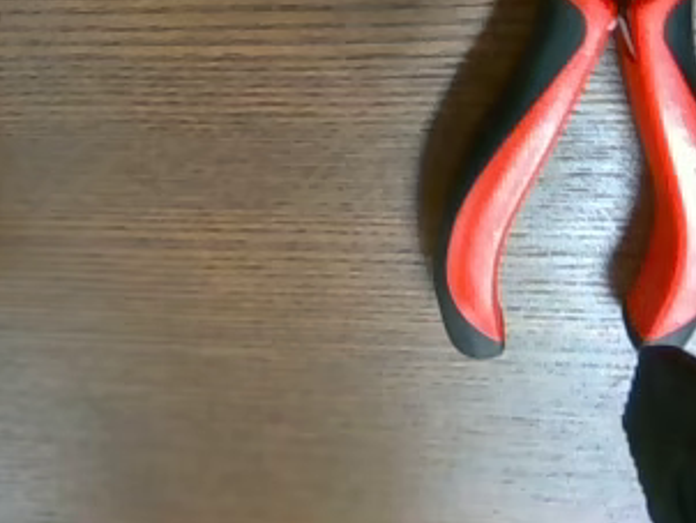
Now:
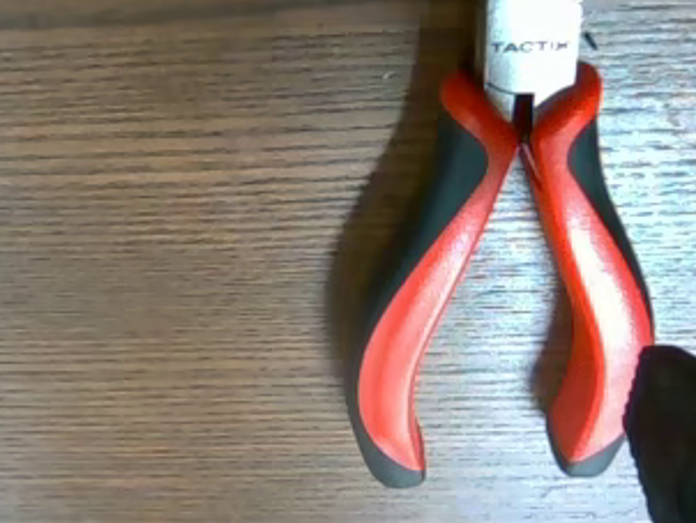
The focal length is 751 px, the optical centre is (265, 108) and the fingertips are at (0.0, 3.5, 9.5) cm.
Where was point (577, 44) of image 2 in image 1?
out of view
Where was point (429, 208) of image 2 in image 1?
[521, 88]
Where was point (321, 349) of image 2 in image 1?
[410, 226]
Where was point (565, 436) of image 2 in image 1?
[641, 318]
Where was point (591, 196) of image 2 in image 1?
[683, 77]
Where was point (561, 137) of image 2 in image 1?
[657, 11]
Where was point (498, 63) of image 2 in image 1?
out of view
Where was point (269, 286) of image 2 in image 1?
[366, 161]
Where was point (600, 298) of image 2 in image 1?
[684, 183]
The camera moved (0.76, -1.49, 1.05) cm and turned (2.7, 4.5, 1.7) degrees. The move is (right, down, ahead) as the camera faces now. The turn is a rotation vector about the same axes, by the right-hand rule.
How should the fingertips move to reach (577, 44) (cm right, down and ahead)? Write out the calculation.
Match in image 1: out of view, so can't triangulate
Depth ≈ 9.9 cm
Right of the camera = (x - centre x) × depth / focal length = (577 - 265) × 9.9 / 751 = 4.1 cm
Down from the camera = (y - centre y) × depth / focal length = (44 - 108) × 9.9 / 751 = -0.8 cm
From the fingertips = (right, down, depth) - fingertips = (4.1, -0.8, 9.9) - (0.0, 3.5, 9.5) = (4.1, -4.3, 0.4) cm
Between the fingers? no
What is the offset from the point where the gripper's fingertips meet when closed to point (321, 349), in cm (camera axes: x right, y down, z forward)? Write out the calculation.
Match in image 1: (410, 226)
Lens distortion: small
With the camera's turn undone = (410, 226) rotated by (-2.7, -4.5, -1.7) degrees = (354, 257)
Shift in y = 257 - 349 = -92 px
Pixels from centre = 257 - 108 = 149 px
Depth = (focal length × move down - pixels from centre × move ahead) / shift = (751 × (-1.49) - 149 × 1.05) / (-92) = (-1118.99 - 156.45) / (-92) = -1275.44 / (-92) = 13.9 cm
Right of the camera = (x - centre x) × depth / focal length = (321 - 265) × 13.9 / 751 = 1.0 cm
Down from the camera = (y - centre y) × depth / focal length = (349 - 108) × 13.9 / 751 = 4.5 cm
From the fingertips = (right, down, depth) - fingertips = (1.0, 4.5, 13.9) - (0.0, 3.5, 9.5) = (1.0, 1.0, 4.4) cm
Between the fingers? no
